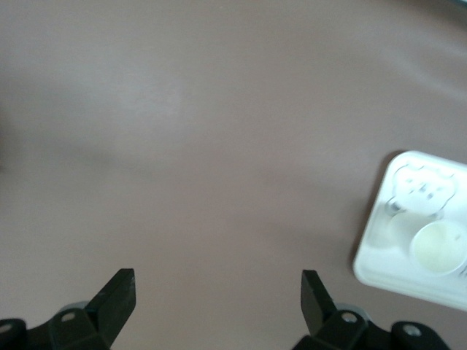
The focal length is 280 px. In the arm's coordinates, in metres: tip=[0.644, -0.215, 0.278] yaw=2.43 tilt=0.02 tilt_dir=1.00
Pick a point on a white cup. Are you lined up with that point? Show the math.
White cup: at (438, 246)
Going straight down, the gripper lands at: (229, 198)
Gap right in the picture ≈ 0.280 m
Gap up in the picture ≈ -0.055 m
Picture right, in the arm's axes = (cos(yaw), sin(yaw)) = (cos(2.43), sin(2.43)) = (-0.757, 0.653)
Picture up, in the arm's axes = (-sin(yaw), cos(yaw)) = (-0.653, -0.757)
Move = gap right · picture right + gap up · picture up = 0.280 · (-0.757, 0.653) + (-0.055) · (-0.653, -0.757) = (-0.176, 0.224) m
Goal = tip + move = (0.644, -0.215) + (-0.176, 0.224) = (0.468, 0.009) m
Distance to move = √((-0.176)² + 0.224²) = 0.285 m
Lined up (within 0.02 m)? 0.285 ≥ 0.02, so no
